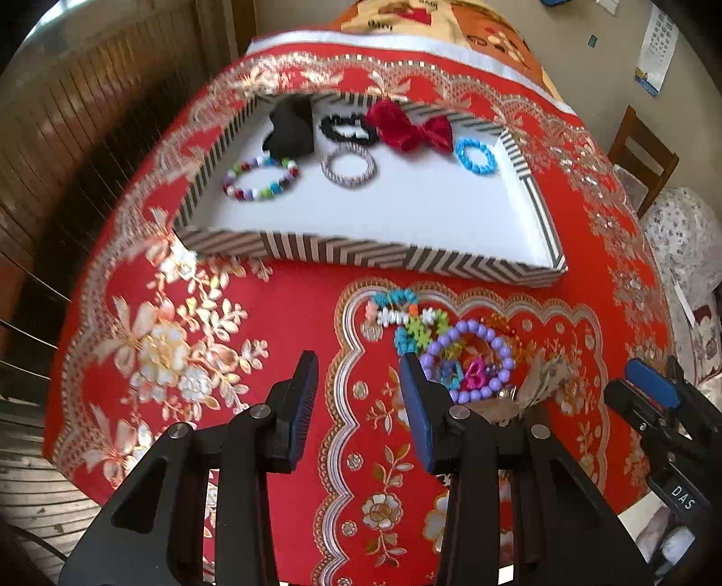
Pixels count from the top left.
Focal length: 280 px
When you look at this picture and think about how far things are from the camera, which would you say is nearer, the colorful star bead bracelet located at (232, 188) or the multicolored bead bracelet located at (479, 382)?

The multicolored bead bracelet

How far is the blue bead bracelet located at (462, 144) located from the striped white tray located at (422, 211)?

13.7 cm

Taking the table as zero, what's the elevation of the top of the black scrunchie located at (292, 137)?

4.0 cm

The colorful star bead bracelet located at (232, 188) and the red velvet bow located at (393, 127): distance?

18.3 cm

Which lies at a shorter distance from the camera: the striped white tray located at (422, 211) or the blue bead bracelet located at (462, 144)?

The striped white tray

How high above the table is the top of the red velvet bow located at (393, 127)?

3.6 cm

